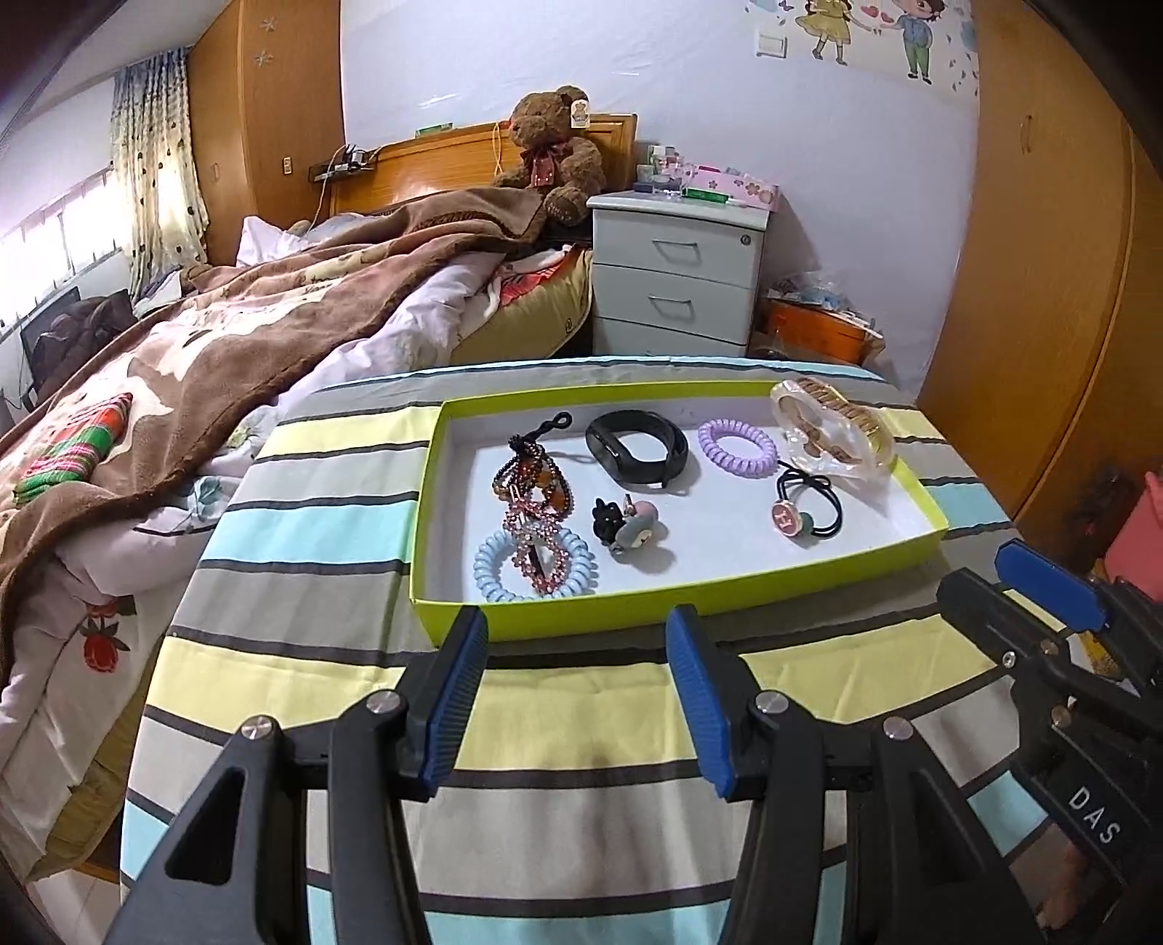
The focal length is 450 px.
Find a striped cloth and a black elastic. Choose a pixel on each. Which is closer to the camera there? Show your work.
Striped cloth: pixel (575, 825), depth ≈ 12.8 cm
Black elastic: pixel (627, 470), depth ≈ 24.1 cm
Depths: 12.8 < 24.1
Closer: striped cloth
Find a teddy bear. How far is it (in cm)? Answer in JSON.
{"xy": [559, 162], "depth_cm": 91.0}
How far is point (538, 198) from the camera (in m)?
0.971
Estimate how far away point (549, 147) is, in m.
0.910
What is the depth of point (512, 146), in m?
1.152
